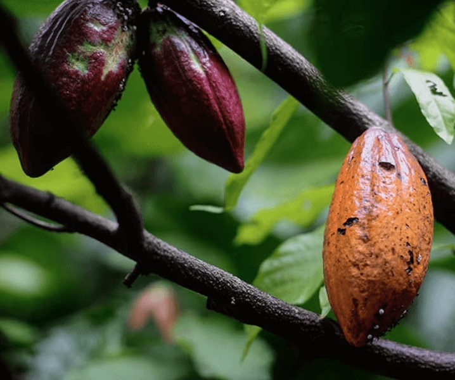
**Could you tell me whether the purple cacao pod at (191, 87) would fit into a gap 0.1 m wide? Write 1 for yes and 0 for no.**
1

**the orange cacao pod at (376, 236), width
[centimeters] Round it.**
8 cm

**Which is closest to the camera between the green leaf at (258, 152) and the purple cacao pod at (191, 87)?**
The purple cacao pod

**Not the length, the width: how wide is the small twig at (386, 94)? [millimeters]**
6 mm

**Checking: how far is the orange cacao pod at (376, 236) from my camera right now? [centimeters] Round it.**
71 cm

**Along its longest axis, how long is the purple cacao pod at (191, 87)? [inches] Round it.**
6 in

